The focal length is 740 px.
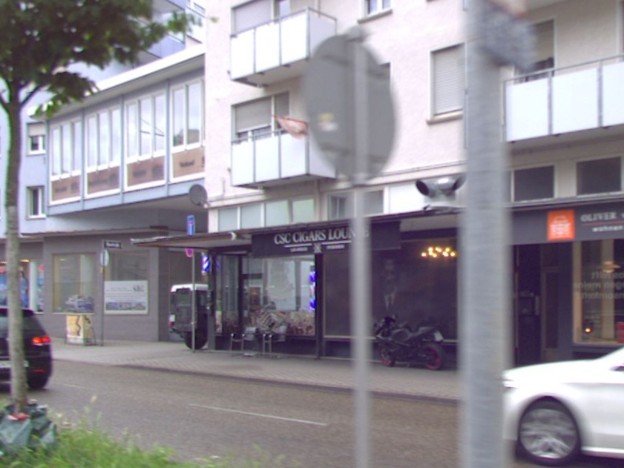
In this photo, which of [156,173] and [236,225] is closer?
[236,225]

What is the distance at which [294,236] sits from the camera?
16.8 m

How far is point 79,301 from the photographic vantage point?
31.1m

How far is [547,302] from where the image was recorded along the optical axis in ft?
56.2

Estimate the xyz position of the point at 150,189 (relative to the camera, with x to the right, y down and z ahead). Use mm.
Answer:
(-5331, -1428, 26506)

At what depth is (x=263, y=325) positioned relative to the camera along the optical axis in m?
21.1

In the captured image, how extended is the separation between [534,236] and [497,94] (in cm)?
1011

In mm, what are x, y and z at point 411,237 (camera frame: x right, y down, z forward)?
(2350, 79, 17292)

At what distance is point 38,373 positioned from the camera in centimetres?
1239

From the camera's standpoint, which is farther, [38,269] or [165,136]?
[38,269]

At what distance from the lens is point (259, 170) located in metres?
19.7

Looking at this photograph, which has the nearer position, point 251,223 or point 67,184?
point 251,223

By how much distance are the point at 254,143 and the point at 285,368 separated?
5.75m

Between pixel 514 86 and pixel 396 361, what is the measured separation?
46.2 ft

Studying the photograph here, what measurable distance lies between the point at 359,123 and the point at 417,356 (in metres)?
13.5

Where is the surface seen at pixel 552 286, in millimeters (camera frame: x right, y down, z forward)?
(5894, 1244, 17517)

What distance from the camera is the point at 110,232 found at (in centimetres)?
3066

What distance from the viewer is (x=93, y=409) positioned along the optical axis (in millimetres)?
11173

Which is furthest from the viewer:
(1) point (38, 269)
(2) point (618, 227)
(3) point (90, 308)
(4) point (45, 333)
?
(1) point (38, 269)

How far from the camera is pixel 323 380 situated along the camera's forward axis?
50.2ft

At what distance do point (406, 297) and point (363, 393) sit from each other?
170 inches

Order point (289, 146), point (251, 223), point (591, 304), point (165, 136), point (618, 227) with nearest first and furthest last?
point (618, 227), point (591, 304), point (289, 146), point (251, 223), point (165, 136)

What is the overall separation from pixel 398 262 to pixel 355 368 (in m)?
2.66
